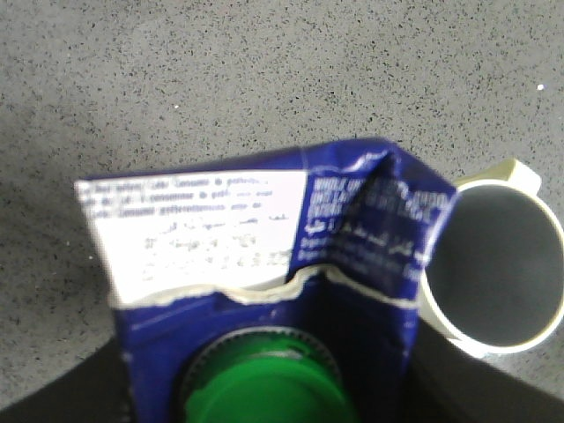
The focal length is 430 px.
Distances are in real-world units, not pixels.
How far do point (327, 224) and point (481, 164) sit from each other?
297 mm

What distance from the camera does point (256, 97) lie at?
1.054 ft

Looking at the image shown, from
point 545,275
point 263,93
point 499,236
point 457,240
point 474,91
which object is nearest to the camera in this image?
point 545,275

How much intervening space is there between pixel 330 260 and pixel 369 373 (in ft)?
0.070

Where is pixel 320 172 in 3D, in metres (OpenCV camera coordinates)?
(0.006, -0.003, 0.071)

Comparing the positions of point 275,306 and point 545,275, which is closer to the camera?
point 275,306

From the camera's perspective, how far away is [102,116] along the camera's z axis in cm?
29.7

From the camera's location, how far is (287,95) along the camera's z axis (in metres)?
0.326

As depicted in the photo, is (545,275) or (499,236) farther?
(499,236)

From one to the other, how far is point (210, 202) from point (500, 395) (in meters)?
0.051

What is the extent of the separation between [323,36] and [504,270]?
212mm

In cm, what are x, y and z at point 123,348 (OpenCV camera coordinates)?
(-2.5, 2.5, 6.9)

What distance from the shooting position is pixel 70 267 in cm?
27.5

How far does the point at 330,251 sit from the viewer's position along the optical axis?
3.22 inches

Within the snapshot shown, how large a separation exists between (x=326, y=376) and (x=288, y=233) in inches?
0.98

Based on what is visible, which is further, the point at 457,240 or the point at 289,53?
the point at 289,53

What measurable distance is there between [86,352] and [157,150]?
0.136 m

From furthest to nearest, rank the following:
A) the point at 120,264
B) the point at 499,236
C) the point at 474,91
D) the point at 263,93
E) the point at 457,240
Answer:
the point at 474,91, the point at 263,93, the point at 457,240, the point at 499,236, the point at 120,264

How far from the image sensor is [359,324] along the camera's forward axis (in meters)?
0.079

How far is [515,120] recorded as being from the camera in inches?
13.59

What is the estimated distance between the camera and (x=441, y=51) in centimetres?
34.8

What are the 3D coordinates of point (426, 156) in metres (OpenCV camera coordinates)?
(0.110, -0.027, 0.331)

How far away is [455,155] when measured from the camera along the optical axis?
1.095 ft
